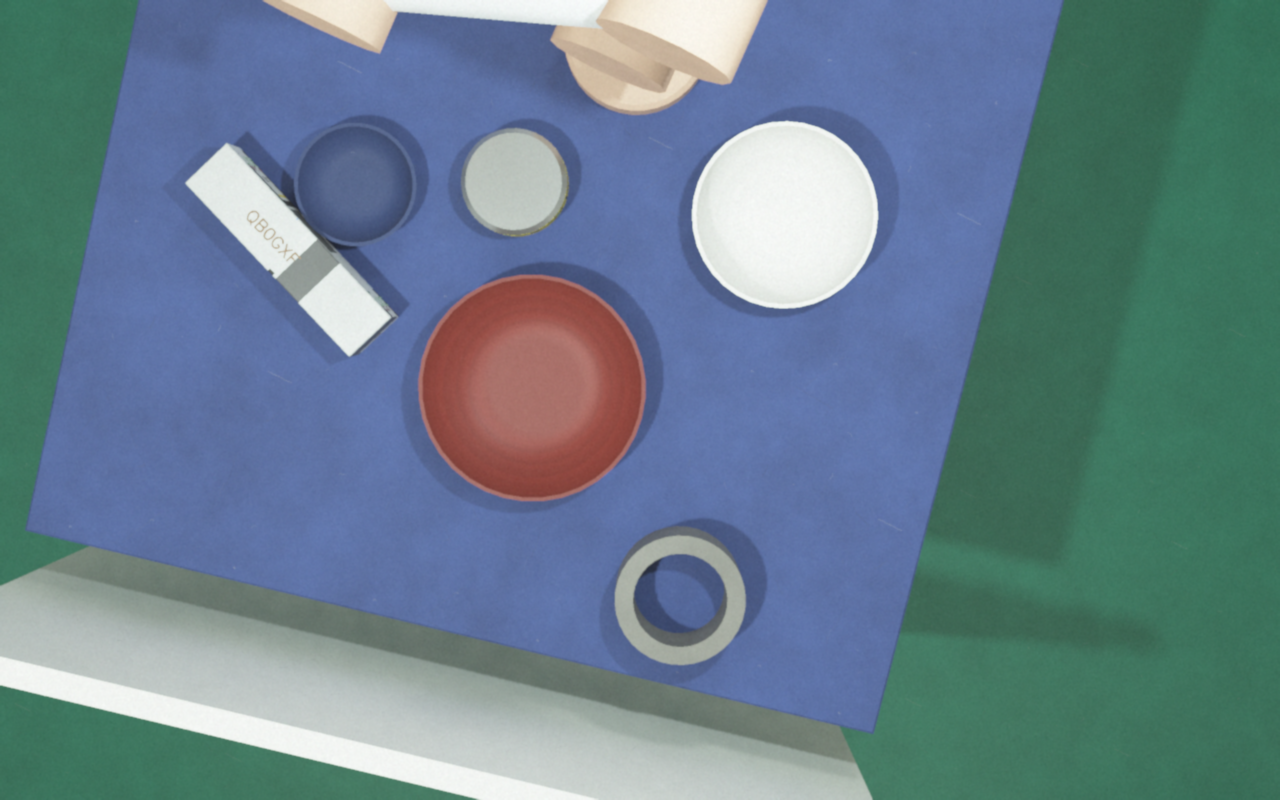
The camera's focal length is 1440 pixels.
The distance between the lens and the spot at [460, 427] is 1.179 m.
From where the picture was taken, the bowl at [532, 388] is about 1.188 m away.
From where the picture was taken, the can at [515, 182] is about 1.146 m away.
From the lens, the box at [292, 249] is about 1.144 m away.
